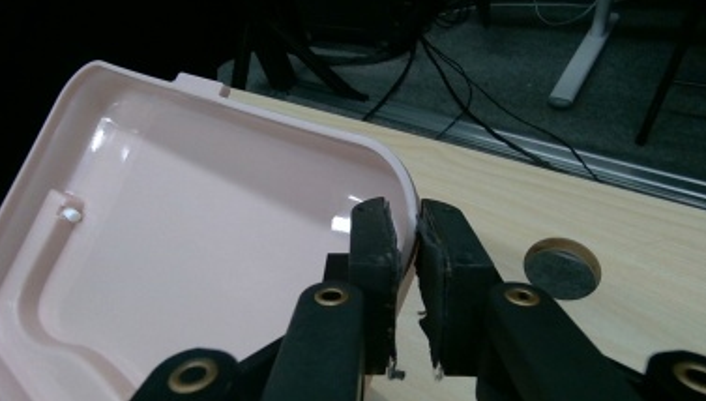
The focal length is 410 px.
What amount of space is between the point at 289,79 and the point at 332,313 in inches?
63.68

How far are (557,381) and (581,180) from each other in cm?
31.4

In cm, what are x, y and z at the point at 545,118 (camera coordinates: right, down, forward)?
(59.1, -25.0, 122.7)

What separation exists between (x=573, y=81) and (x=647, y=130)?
284 millimetres

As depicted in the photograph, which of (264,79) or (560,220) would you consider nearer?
(560,220)

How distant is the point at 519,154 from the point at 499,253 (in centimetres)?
95.8

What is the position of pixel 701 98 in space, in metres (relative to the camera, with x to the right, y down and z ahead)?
(1.002, -0.294, 1.133)

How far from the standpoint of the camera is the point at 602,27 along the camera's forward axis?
1326 millimetres

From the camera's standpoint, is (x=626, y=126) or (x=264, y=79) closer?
(x=626, y=126)

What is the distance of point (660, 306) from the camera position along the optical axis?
24.7 cm

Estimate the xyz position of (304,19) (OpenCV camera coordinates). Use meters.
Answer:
(-0.187, -0.700, 1.589)

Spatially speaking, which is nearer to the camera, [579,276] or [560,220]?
[579,276]

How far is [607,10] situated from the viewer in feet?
4.217

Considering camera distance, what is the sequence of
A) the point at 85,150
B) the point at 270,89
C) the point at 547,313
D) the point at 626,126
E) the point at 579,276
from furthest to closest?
the point at 270,89
the point at 626,126
the point at 579,276
the point at 85,150
the point at 547,313

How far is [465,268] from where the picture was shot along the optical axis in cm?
7.5

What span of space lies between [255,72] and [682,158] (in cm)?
147.1

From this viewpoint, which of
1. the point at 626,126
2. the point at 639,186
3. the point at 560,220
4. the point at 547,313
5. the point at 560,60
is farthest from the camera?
the point at 560,60

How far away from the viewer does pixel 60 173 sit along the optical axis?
0.243 metres

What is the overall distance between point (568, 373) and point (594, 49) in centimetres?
157.1

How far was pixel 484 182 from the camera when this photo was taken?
0.342 meters

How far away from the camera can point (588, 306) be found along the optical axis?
25.8 cm

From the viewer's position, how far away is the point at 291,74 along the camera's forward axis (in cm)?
158.9

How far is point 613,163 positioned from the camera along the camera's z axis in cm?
106.7
